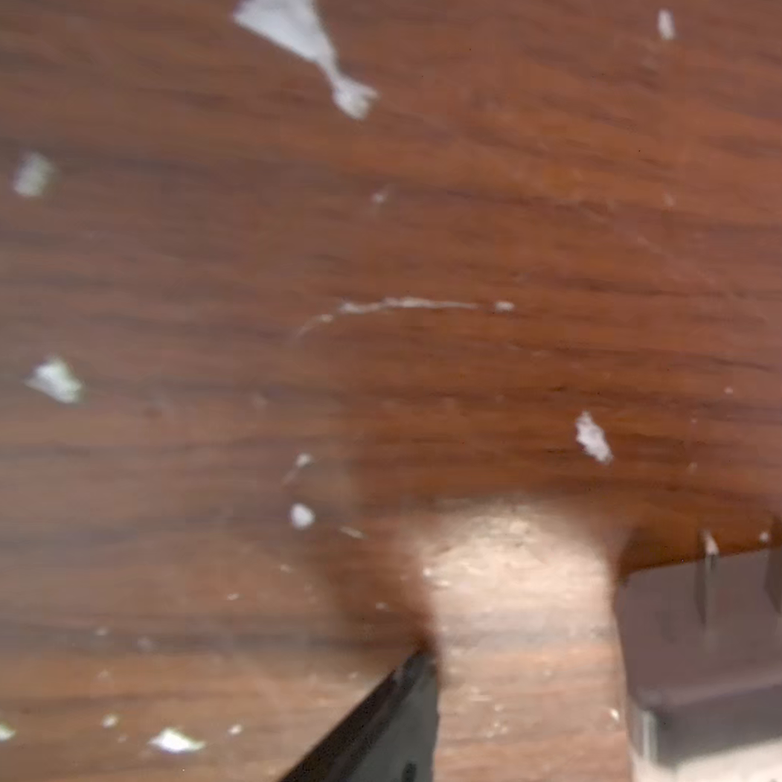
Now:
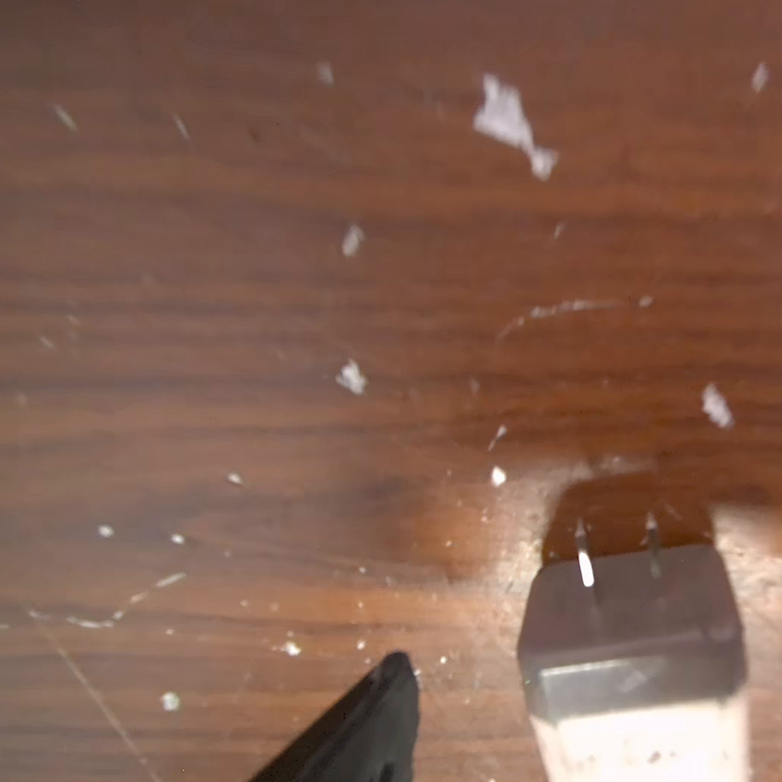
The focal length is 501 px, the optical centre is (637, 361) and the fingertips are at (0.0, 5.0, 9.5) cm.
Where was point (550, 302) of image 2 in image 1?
[368, 296]
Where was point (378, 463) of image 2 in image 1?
[116, 495]
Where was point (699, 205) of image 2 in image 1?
[578, 187]
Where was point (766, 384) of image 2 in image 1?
[653, 414]
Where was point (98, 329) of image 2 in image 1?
out of view
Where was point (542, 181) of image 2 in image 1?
[352, 123]
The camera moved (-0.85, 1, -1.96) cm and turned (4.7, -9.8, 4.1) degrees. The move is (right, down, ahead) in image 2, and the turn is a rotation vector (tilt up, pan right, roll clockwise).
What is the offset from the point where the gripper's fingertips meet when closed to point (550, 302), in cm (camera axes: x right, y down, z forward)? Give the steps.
In image 1: (368, 296)
Lens distortion: small
Corrected for the turn = (368, 296) rotated by (-4.7, 9.8, -4.1) degrees = (469, 356)
Shift in x = 469 - 550 = -81 px
Pixels from centre = 469 - 637 = -168 px
Depth = (focal length * move right - pixels from centre * move ahead) / shift = (501 * (-0.85) - (-168) * (-1.96)) / (-81) = (-425.85 - 329.28) / (-81) = -755.13 / (-81) = 9.3 cm
Right of the camera = (x - centre x) * depth / focal length = (550 - 637) * 9.3 / 501 = -1.6 cm
Down from the camera = (y - centre y) * depth / focal length = (302 - 361) * 9.3 / 501 = -1.1 cm
From the fingertips = (right, down, depth) - fingertips = (-1.6, -1.1, 9.3) - (0.0, 5.0, 9.5) = (-1.6, -6.1, -0.2) cm
Between the fingers? no
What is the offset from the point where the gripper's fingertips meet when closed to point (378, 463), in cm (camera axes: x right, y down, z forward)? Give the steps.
In image 1: (116, 495)
Lens distortion: small
Corrected for the turn = (116, 495) rotated by (-4.7, 9.8, -4.1) degrees = (269, 548)
Shift in x = 269 - 378 = -109 px
Pixels from centre = 269 - 637 = -368 px
Depth = (focal length * move right - pixels from centre * move ahead) / shift = (501 * (-0.85) - (-368) * (-1.96)) / (-109) = (-425.85 - 721.28) / (-109) = -1147.13 / (-109) = 10.5 cm
Right of the camera ~ -5.4 cm
Down from the camera ~ 2.0 cm
From the fingertips = (right, down, depth) - fingertips = (-5.4, 2.0, 10.5) - (0.0, 5.0, 9.5) = (-5.4, -3.0, 1.0) cm
Between the fingers? no
